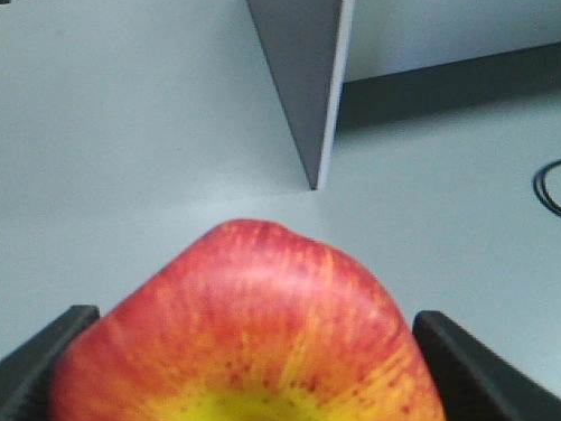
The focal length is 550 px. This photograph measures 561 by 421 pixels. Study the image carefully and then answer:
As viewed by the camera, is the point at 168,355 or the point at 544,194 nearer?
the point at 168,355

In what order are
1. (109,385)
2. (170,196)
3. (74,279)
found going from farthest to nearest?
(170,196) > (74,279) > (109,385)

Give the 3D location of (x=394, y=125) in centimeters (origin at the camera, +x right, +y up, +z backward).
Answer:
(28.7, 21.3, -140.5)

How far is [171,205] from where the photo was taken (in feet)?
4.184

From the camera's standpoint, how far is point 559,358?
112.0 centimetres

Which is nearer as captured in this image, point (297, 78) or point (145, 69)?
point (297, 78)

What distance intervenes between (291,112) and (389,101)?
27.4cm

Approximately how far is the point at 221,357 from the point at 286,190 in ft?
3.988

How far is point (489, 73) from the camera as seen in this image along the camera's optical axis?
150.2 cm

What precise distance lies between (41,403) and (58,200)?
4.215ft

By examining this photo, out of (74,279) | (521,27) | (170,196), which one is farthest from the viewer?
(521,27)

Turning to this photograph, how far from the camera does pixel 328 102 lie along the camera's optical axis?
104.5 centimetres

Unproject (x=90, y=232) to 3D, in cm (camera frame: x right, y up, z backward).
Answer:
(-43.1, -5.0, -123.7)

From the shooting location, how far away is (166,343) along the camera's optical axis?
0.088 m

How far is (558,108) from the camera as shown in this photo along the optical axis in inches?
57.03

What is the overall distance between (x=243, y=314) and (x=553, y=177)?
1411 mm

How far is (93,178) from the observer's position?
4.298 ft

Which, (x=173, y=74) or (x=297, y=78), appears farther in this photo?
(x=173, y=74)

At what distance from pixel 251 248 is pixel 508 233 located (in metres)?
1.268

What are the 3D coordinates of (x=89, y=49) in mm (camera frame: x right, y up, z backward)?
(-535, 449, -1530)

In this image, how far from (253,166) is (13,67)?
736 mm

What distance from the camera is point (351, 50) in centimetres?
132.6

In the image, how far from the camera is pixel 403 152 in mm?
1363
